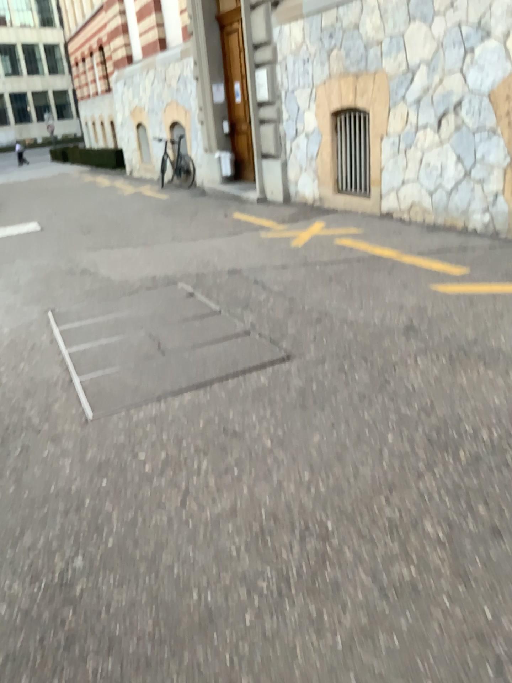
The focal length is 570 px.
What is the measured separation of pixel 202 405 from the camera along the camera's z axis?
2842 mm

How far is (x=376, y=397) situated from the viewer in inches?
106

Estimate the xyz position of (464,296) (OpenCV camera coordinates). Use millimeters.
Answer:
(1394, -252, 3803)

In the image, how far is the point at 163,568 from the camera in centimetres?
184

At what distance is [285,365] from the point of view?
3150mm

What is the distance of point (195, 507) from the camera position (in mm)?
2109

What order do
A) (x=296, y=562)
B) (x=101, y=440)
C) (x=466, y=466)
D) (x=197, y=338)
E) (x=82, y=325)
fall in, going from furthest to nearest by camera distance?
(x=82, y=325) > (x=197, y=338) > (x=101, y=440) > (x=466, y=466) > (x=296, y=562)

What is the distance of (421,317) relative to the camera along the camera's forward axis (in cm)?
354

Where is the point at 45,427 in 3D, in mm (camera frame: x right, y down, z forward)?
(-1054, 467, 2873)

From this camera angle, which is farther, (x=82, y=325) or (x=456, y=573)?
(x=82, y=325)

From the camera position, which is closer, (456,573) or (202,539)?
(456,573)

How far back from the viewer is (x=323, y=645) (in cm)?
150

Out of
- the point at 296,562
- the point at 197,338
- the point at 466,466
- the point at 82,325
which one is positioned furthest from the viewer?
the point at 82,325

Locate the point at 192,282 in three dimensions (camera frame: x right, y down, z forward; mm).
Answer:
(-544, -443, 4945)

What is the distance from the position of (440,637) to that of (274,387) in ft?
5.20

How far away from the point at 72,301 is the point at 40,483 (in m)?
2.68

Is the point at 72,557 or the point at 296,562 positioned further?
the point at 72,557

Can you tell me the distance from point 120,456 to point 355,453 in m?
1.02

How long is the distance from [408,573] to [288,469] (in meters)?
0.67

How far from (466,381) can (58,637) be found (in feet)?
6.57

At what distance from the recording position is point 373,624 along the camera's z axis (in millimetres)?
1539

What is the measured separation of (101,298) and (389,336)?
101 inches

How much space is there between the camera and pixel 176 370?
3273 mm
